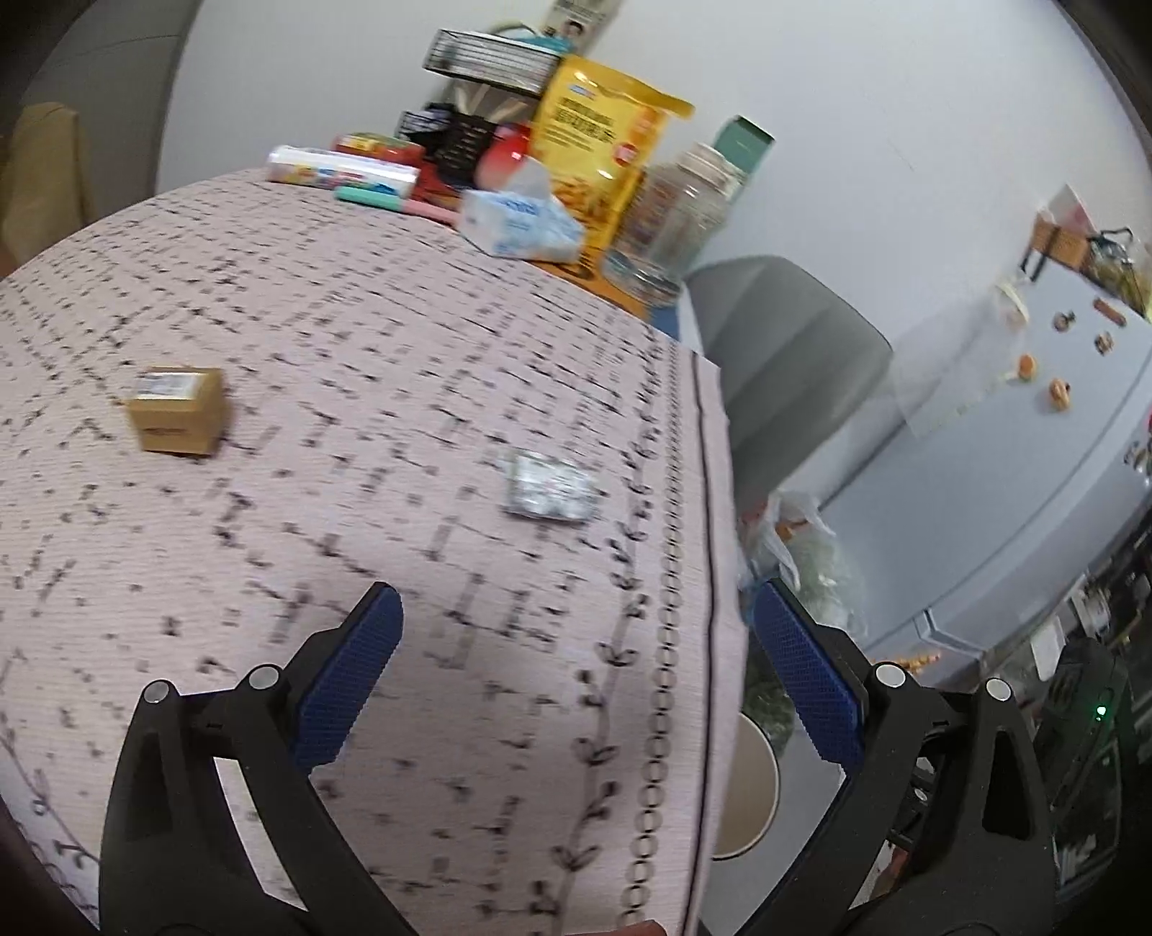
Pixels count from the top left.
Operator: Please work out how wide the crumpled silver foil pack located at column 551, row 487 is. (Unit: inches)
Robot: 1.2in
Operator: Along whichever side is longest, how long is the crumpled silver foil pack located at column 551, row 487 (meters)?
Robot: 0.046m
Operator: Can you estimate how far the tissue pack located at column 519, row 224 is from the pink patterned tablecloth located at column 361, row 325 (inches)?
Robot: 9.5in
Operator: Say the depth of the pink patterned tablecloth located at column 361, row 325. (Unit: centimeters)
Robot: 26.6cm
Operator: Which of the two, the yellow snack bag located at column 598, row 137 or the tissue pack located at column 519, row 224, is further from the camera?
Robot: the yellow snack bag
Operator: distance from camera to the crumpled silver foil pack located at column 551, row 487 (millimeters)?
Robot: 210mm
